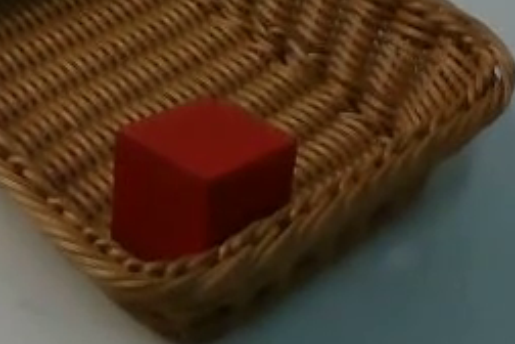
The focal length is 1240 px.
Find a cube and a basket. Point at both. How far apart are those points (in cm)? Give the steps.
Cube: pixel (199, 177), depth ≈ 43.6 cm
Basket: pixel (489, 76), depth ≈ 48.9 cm
Difference in the image plane ≈ 12.0 cm
Depth difference = 48.9 - 43.6 = 5.3 cm
Total distance = √(difference in the image plane² + depth difference²) = √(12.0² + 5.3²) = 13.1 cm
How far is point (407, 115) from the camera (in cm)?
54.2
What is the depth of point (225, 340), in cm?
48.3
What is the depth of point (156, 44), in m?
0.595
